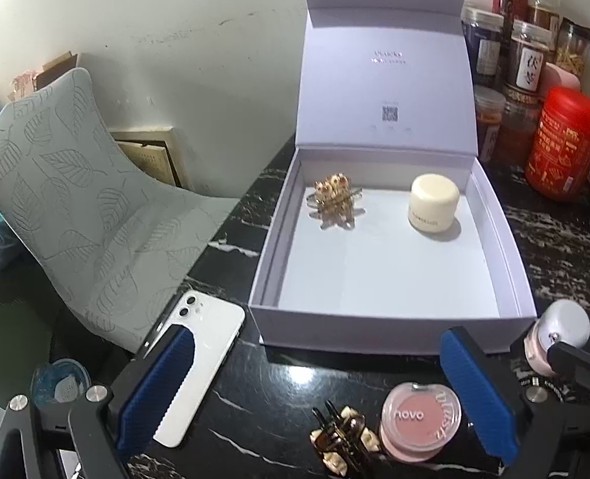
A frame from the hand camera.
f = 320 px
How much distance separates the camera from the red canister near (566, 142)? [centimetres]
It's roughly 28.3 centimetres from the lens.
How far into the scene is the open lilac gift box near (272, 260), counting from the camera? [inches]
11.1 inches from the camera.
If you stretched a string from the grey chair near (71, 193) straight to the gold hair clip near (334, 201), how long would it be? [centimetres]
The distance is about 67.7 centimetres.
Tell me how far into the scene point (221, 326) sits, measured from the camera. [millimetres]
Looks like 274 millimetres.
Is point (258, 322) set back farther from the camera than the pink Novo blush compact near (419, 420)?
Yes.
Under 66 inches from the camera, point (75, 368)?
Yes.
